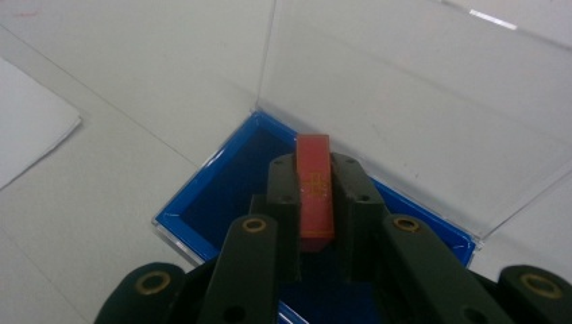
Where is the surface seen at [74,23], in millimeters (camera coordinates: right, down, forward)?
(-172, -113, 237)

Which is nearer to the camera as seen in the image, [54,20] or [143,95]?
[143,95]

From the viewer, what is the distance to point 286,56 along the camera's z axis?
0.215 meters

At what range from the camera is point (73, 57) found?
220 mm

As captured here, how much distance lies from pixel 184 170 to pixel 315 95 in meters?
0.098

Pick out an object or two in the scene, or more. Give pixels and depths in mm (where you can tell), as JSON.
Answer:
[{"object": "red block", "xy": [315, 182], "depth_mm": 94}, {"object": "clear lid", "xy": [405, 101]}, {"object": "blue box", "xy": [223, 196], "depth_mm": 151}]

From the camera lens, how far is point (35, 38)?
0.755 feet

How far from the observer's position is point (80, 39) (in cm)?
22.9

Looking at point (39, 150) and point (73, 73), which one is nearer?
point (39, 150)

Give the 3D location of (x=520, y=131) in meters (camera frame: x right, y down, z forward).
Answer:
(0.147, -0.019, 0.182)

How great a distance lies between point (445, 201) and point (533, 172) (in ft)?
0.191

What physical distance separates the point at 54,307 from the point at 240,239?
0.462ft

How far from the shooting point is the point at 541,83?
0.199 metres

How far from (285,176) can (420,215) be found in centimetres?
8.5

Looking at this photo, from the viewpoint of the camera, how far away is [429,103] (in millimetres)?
193

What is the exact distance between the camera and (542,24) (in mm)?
225

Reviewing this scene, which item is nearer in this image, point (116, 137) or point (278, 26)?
point (116, 137)

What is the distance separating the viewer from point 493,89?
197 millimetres
